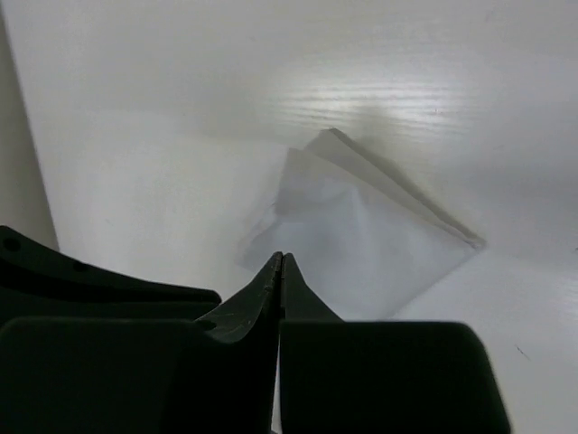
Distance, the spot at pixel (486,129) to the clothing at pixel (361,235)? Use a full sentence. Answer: The distance separating the spot at pixel (486,129) and the clothing at pixel (361,235) is roughly 12.7cm.
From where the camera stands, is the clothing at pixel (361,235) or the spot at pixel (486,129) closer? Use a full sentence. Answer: Of the clothing at pixel (361,235) and the spot at pixel (486,129), the shallower in depth is the spot at pixel (486,129).
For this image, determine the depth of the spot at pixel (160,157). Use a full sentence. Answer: From where the picture was taken, the spot at pixel (160,157) is about 42.2cm away.
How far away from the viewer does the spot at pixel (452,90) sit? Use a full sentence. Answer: The camera is separated from the spot at pixel (452,90) by 24.3cm.
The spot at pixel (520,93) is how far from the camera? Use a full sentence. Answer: From where the picture was taken, the spot at pixel (520,93) is about 22.3cm away.
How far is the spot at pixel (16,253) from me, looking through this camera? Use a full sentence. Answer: The range from the camera to the spot at pixel (16,253) is 16.6cm.
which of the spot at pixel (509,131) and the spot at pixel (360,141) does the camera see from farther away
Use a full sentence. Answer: Of the spot at pixel (509,131) and the spot at pixel (360,141), the camera is farther from the spot at pixel (360,141).
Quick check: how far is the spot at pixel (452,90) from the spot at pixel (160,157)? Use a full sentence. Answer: Going straight from the spot at pixel (452,90) to the spot at pixel (160,157) covers 32.5cm.
